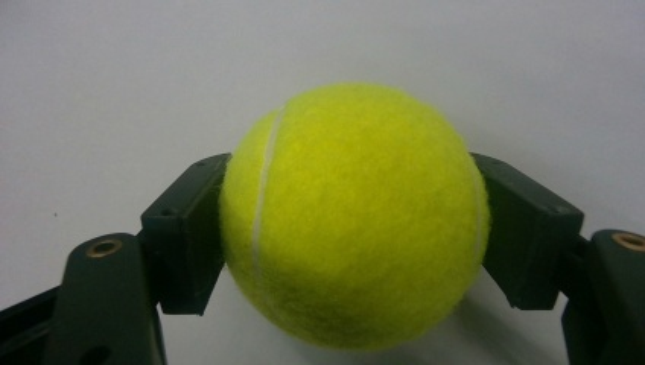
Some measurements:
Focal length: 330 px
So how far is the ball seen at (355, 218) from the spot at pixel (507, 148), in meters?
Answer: about 0.087 m
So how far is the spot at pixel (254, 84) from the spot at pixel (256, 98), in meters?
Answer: about 0.009 m
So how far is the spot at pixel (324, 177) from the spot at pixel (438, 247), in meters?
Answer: about 0.028 m
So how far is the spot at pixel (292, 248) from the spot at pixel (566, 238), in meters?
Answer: about 0.057 m
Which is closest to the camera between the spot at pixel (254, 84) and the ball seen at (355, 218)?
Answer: the ball seen at (355, 218)
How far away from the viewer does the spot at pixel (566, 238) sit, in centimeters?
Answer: about 6.9 cm
